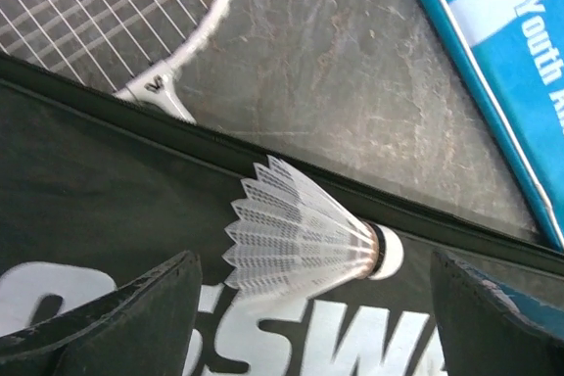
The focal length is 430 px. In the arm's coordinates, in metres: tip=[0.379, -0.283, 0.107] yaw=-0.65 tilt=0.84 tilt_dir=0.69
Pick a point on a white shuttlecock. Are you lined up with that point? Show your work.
White shuttlecock: at (305, 249)
Going straight down, the gripper lands at: (300, 248)
Offset right in the image ~ 0.002 m
Offset up in the image ~ -0.001 m
Image right, in the arm's axes = (cos(yaw), sin(yaw)) = (cos(-0.65), sin(-0.65)) = (0.796, -0.605)
Image up, in the arm's axes = (-sin(yaw), cos(yaw)) = (0.605, 0.796)
Move = offset right * image right + offset up * image up = 0.002 * (0.796, -0.605) + (-0.001) * (0.605, 0.796) = (0.001, -0.002) m
Target = tip + move = (0.379, -0.283) + (0.001, -0.002) = (0.380, -0.285) m
Distance to move = sqrt(0.001**2 + (-0.002)**2) = 0.002 m
Lined up (within 0.02 m)? 0.002 < 0.02, so yes
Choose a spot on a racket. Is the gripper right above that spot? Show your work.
Racket: at (112, 27)
Going straight down, the gripper lands at: (300, 248)
Offset right in the image ~ -0.077 m
Offset up in the image ~ 0.098 m
Image right, in the arm's axes = (cos(yaw), sin(yaw)) = (cos(-0.65), sin(-0.65)) = (0.796, -0.605)
Image up, in the arm's axes = (-sin(yaw), cos(yaw)) = (0.605, 0.796)
Move = offset right * image right + offset up * image up = -0.077 * (0.796, -0.605) + 0.098 * (0.605, 0.796) = (-0.002, 0.125) m
Target = tip + move = (0.379, -0.283) + (-0.002, 0.125) = (0.377, -0.158) m
Distance to move = sqrt((-0.002)**2 + 0.125**2) = 0.125 m
Lined up (within 0.02 m)? 0.125 >= 0.02, so no
